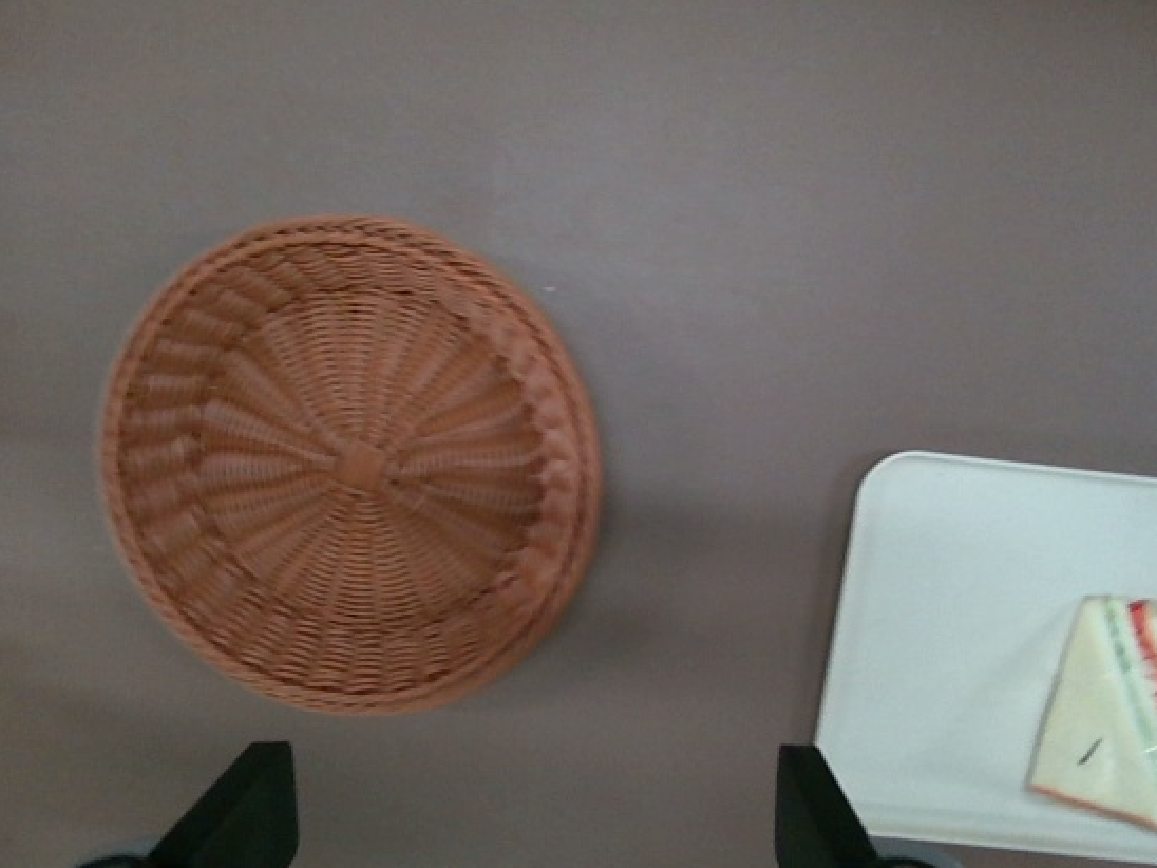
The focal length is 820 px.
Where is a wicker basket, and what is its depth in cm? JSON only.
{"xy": [351, 474], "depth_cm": 51.0}
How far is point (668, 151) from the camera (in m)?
0.49
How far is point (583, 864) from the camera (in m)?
0.58
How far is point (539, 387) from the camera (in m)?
0.48
